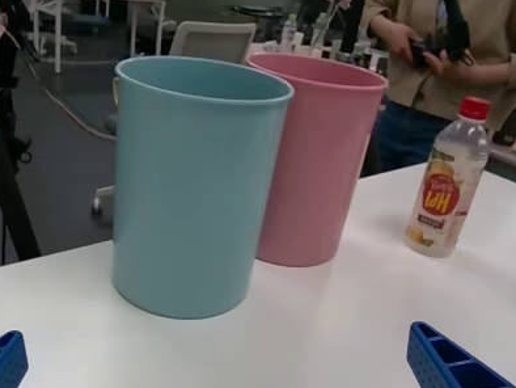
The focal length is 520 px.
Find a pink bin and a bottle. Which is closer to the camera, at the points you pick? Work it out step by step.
Pink bin: at (329, 122), depth ~ 49.2 cm
Bottle: at (453, 169), depth ~ 60.1 cm
Depths: 49.2 < 60.1
Closer to the camera: pink bin
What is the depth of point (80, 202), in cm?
237.4
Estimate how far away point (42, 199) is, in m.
2.316
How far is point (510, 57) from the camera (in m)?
1.278
